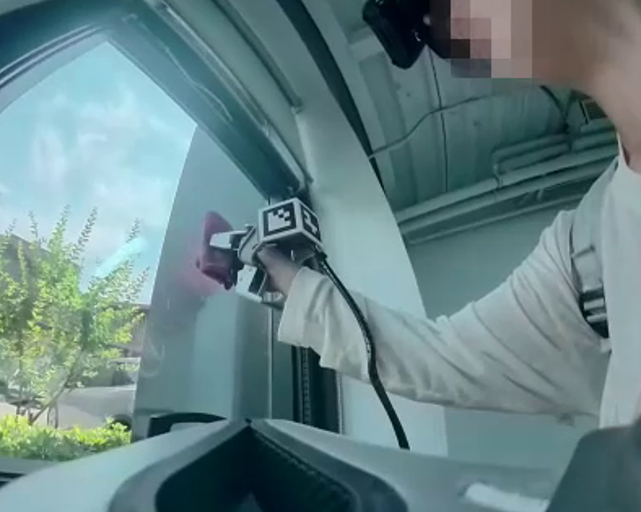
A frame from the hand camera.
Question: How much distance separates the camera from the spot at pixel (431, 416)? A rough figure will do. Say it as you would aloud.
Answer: Four hundred forty-one millimetres.

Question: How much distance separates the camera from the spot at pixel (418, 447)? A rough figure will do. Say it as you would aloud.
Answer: Four hundred fifteen millimetres.

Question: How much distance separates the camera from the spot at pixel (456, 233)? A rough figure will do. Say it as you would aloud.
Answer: Two thousand three hundred thirteen millimetres.

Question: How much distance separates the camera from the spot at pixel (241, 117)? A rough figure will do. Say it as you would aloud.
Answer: Five hundred ninety-two millimetres.

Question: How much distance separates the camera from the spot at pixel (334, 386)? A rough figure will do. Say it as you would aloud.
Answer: Five hundred sixteen millimetres.

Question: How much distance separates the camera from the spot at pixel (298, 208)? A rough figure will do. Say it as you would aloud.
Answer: Three hundred sixty-seven millimetres.

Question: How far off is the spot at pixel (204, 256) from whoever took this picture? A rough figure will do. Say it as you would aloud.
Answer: Four hundred seven millimetres.

